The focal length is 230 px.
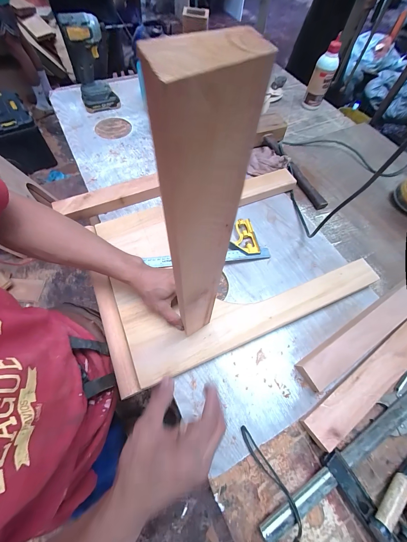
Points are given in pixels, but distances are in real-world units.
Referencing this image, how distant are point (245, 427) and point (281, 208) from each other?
50.0 centimetres

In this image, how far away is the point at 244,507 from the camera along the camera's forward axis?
0.353 m

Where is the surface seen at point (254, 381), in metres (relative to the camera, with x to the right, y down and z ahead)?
(0.094, 0.205, 0.429)

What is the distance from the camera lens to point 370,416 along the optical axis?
421 millimetres

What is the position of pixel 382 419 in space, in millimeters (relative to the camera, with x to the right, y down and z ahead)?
(311, 259, 402)

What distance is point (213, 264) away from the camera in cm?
22.2

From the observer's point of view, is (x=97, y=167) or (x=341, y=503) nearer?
(x=341, y=503)

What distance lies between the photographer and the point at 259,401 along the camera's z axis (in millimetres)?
415

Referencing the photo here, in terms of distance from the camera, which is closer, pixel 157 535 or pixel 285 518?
pixel 285 518

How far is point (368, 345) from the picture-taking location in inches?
17.17

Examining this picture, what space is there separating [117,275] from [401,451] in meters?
0.576

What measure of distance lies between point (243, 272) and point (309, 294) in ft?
0.470

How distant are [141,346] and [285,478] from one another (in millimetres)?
316

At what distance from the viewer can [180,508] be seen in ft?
3.118

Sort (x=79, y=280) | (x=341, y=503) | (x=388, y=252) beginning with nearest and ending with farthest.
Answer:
(x=341, y=503)
(x=388, y=252)
(x=79, y=280)

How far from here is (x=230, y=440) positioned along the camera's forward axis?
0.386 meters

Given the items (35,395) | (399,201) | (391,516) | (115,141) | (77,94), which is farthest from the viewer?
(77,94)

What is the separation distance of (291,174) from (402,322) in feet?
1.415

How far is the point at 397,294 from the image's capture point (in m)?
0.484

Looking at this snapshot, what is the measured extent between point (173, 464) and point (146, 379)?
0.185m

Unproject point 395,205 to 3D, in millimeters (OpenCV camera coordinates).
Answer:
(546, -187, 656)

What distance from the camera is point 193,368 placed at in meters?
0.435

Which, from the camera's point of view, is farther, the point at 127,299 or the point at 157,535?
the point at 157,535
